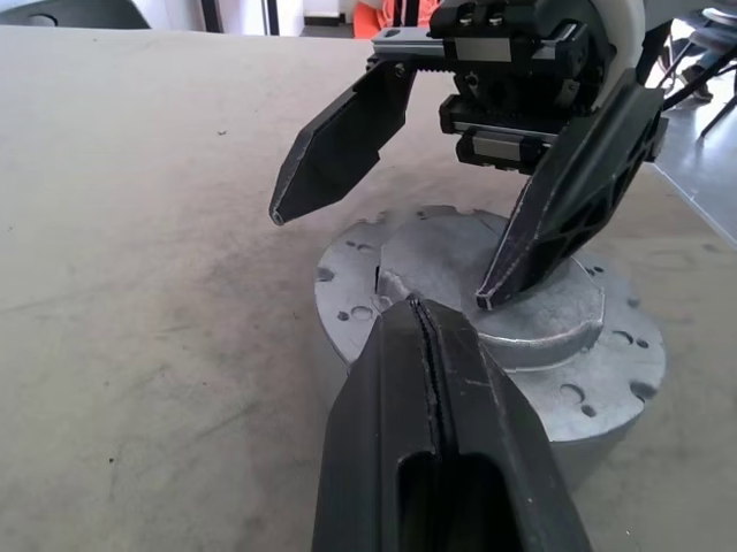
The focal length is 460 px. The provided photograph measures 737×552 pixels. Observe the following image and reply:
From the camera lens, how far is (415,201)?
8.62 inches

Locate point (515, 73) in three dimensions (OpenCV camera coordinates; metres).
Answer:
(0.045, -0.063, 0.137)

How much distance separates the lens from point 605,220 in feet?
0.388

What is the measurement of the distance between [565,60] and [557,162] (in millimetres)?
39

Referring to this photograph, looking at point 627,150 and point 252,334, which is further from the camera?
point 252,334

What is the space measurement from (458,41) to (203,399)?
0.133 metres

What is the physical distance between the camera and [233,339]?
0.148 meters

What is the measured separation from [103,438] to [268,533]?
0.053 meters

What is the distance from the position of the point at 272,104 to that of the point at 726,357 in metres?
0.297

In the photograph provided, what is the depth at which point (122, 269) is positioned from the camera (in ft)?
0.570

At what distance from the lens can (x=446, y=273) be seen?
123 millimetres

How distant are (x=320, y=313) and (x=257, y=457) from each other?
0.041 m

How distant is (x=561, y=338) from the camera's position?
102mm

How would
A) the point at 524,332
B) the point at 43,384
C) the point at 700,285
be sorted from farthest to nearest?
the point at 700,285 > the point at 43,384 > the point at 524,332

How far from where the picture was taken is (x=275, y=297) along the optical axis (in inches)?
6.48

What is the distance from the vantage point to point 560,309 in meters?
0.108

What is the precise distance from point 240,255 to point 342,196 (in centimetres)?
5.2

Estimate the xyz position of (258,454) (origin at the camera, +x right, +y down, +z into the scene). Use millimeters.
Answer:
(-29, 46, 117)

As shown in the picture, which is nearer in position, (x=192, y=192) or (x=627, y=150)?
(x=627, y=150)

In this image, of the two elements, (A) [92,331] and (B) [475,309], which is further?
(A) [92,331]

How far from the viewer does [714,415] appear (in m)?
0.129

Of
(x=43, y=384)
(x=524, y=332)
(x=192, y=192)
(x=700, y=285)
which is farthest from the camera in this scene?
(x=192, y=192)

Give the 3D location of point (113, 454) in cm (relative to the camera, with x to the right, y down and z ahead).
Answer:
(-6.6, 4.6, 11.5)
